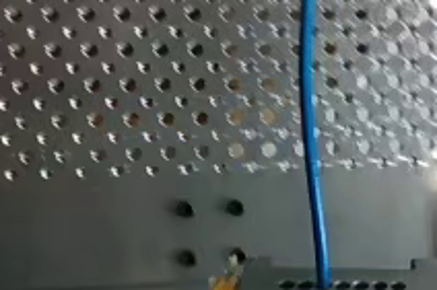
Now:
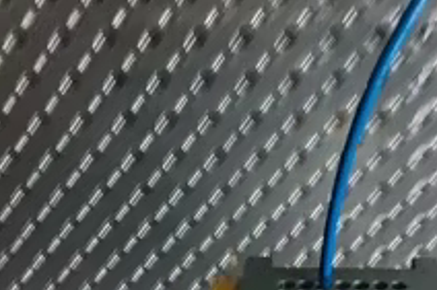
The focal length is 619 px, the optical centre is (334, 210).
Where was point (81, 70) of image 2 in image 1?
out of view
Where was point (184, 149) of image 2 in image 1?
out of view
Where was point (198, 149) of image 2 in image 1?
out of view
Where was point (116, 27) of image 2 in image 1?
out of view
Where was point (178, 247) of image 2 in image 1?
out of view
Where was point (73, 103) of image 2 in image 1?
out of view
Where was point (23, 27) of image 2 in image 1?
out of view
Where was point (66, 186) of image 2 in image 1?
out of view
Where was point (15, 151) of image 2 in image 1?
out of view
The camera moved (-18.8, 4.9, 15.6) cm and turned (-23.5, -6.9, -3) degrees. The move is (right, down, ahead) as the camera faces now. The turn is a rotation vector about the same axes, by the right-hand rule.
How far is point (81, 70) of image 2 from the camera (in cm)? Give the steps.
In image 1: out of view, so can't triangulate
Depth ~ 28.1 cm
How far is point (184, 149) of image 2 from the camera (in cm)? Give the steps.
In image 1: out of view, so can't triangulate
Depth ~ 30.1 cm
